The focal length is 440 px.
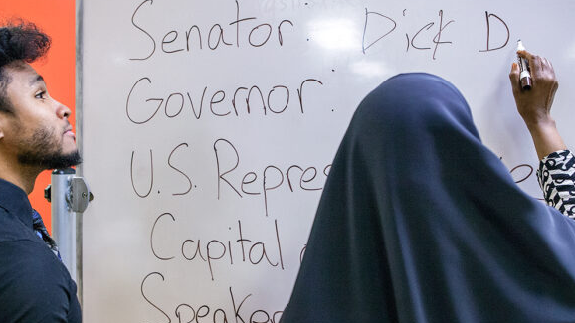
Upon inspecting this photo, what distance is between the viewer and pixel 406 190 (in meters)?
0.50

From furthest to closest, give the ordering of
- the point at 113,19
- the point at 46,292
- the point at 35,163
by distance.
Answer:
1. the point at 113,19
2. the point at 35,163
3. the point at 46,292

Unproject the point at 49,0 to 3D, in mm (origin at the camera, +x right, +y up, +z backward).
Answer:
(-742, 502, -1355)

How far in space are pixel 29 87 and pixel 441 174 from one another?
0.67m

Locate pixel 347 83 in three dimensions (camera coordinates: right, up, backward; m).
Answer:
(0.12, 0.16, -0.90)

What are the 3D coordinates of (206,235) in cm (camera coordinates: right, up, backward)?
(-18, -16, -96)

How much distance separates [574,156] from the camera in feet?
2.62

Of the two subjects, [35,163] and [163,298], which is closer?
[35,163]

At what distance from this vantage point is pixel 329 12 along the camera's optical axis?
0.91 m

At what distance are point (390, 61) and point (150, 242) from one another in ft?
2.15

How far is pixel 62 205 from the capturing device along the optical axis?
0.96 m

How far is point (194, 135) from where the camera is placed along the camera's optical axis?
974mm

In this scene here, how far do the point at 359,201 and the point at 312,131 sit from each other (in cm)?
41

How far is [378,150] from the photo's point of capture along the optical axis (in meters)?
0.51

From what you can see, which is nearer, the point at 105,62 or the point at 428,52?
the point at 428,52

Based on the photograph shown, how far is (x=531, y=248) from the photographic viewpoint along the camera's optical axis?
0.49 meters

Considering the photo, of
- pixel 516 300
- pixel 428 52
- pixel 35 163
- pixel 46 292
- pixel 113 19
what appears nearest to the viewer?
pixel 516 300

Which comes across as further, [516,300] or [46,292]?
[46,292]

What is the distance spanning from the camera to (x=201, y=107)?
97 cm

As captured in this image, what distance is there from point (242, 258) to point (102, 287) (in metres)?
0.36

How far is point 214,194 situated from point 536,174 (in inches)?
25.0

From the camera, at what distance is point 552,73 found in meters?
0.80

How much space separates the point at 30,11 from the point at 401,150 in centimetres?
136
